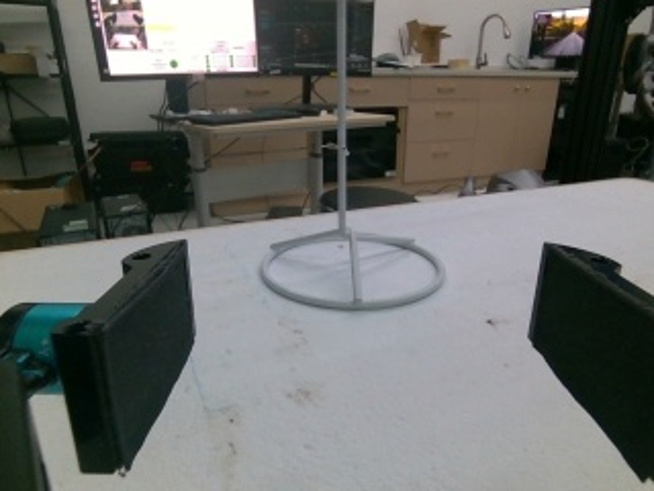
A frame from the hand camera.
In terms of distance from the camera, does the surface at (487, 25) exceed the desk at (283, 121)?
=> yes
